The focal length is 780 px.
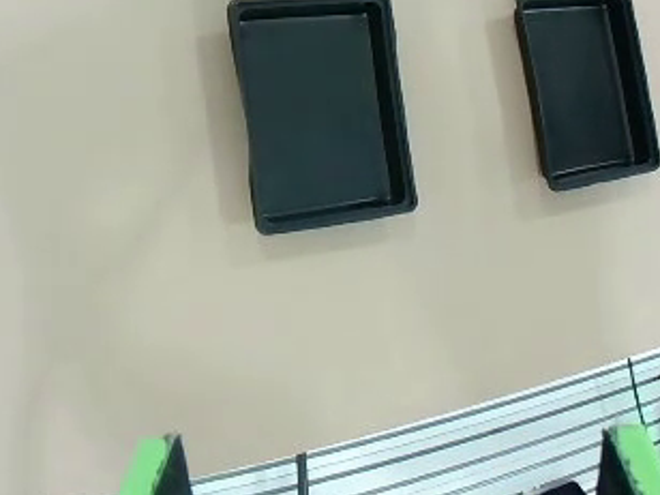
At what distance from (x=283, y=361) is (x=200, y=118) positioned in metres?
0.211

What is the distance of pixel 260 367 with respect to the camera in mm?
636

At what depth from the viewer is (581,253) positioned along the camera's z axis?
72.8 centimetres

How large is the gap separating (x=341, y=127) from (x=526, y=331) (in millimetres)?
261

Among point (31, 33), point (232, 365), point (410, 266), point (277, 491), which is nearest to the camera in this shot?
point (31, 33)

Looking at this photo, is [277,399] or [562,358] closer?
[277,399]

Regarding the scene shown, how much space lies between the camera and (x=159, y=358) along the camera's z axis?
611mm

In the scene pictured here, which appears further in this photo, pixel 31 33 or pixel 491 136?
pixel 491 136

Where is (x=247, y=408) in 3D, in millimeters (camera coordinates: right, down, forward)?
(-70, 134, 635)

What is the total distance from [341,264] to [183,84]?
200mm

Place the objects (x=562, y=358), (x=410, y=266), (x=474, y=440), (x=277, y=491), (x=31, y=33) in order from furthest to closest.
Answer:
(x=474, y=440)
(x=277, y=491)
(x=562, y=358)
(x=410, y=266)
(x=31, y=33)

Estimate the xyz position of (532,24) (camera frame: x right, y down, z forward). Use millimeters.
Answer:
(193, -214, 701)

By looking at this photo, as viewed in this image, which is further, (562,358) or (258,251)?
(562,358)

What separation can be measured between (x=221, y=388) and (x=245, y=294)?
81 mm

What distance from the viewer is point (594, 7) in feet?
2.371

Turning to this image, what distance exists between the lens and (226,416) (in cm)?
62.9

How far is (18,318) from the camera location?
57.6 centimetres

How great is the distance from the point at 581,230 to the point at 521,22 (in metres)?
0.211

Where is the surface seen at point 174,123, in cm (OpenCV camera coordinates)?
(-12.6, -9.9, 60.7)

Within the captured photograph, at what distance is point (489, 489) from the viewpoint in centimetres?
86.5

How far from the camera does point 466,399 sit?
27.36 inches

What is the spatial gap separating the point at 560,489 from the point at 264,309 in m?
0.484

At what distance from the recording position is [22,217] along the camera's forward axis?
0.573 metres
